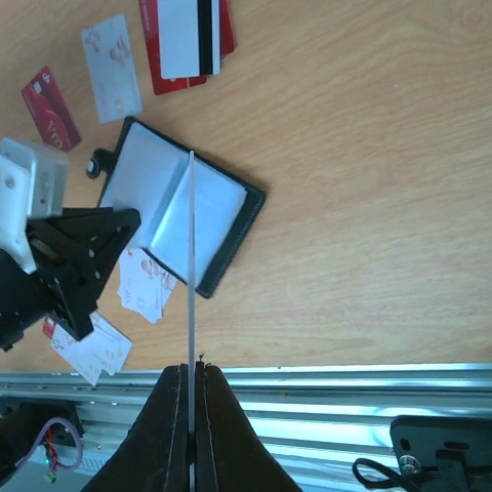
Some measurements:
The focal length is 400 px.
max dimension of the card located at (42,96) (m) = 0.086
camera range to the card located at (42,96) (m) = 0.428
